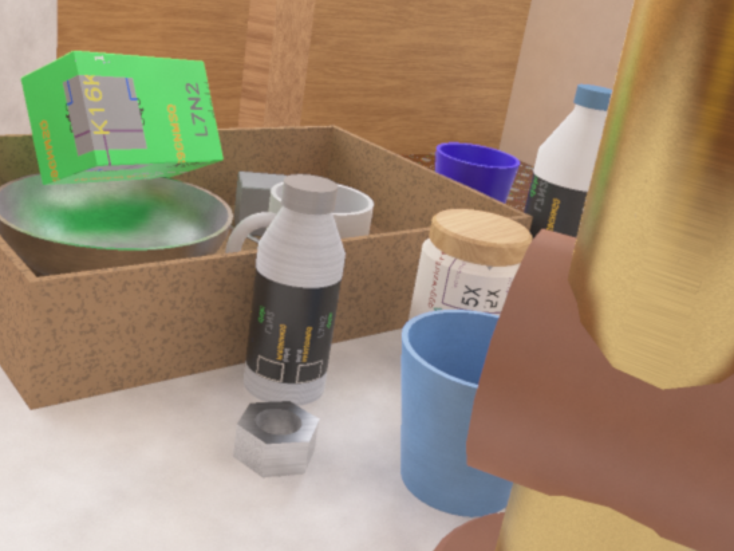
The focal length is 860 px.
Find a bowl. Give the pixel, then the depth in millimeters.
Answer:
(107, 223), 670 millimeters

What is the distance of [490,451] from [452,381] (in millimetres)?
109

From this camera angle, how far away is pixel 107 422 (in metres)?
0.46

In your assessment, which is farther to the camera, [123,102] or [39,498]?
[123,102]

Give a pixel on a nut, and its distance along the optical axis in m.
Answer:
(276,448), 0.428 m

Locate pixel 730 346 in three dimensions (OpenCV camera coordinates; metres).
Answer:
(0.103, 0.020, 0.245)

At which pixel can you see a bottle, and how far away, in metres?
[295, 295], 0.471 metres

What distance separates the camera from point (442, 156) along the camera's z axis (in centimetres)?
74.1

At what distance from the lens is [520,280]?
27.7 cm

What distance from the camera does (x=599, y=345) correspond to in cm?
26.3

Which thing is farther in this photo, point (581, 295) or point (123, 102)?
point (123, 102)

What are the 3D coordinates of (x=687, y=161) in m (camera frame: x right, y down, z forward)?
(0.082, -0.029, 0.221)

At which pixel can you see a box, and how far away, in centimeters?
(119,118), 58.3 centimeters

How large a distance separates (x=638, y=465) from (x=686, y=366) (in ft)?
0.11

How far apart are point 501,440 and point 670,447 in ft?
0.17

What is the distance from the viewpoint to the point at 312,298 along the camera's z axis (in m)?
0.47

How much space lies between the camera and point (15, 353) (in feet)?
1.52

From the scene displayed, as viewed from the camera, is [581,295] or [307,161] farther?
[307,161]

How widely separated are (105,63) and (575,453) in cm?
44.2

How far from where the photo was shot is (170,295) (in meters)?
0.48

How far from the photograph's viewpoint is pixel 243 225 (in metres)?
0.57
